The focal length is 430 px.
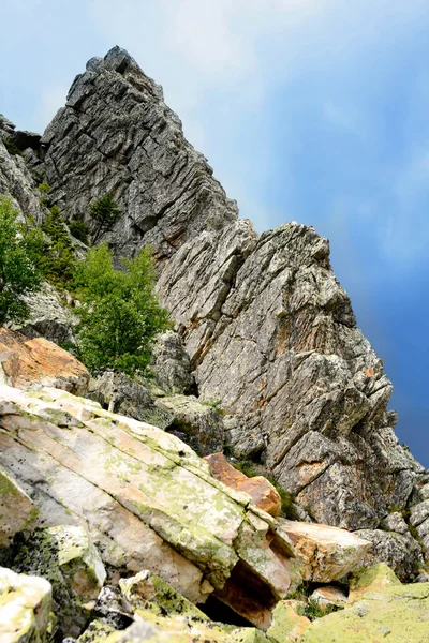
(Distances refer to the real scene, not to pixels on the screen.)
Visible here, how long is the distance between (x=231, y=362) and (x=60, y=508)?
4359cm

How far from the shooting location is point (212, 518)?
40.4 feet

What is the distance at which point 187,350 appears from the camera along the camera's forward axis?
59.6m

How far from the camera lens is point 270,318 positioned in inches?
2141

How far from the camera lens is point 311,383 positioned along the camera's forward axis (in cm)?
4656

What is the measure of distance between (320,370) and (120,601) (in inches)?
1609

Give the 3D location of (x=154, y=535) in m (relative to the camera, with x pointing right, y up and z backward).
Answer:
(-1.62, -5.83, -11.60)

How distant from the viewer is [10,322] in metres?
33.7

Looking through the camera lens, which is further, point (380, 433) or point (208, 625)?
point (380, 433)

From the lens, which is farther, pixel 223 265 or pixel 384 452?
pixel 223 265

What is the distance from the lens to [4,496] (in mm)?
9195

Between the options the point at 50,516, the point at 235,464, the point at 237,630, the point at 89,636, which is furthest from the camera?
the point at 235,464

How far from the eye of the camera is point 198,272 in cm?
6950

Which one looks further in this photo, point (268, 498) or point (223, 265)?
point (223, 265)

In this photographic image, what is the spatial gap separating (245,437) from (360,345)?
21.6 metres

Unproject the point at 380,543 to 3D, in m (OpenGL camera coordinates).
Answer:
(13.75, -18.47, -35.31)

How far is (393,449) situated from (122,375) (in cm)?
3313

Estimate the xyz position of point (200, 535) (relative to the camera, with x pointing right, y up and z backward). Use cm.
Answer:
(-40, -585, -1164)

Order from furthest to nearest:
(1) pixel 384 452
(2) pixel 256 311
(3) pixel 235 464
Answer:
(2) pixel 256 311 > (1) pixel 384 452 > (3) pixel 235 464

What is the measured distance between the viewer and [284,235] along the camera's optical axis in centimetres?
6203

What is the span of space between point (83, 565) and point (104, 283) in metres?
35.4

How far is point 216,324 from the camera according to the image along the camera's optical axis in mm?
60344

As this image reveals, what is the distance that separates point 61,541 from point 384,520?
3951 centimetres
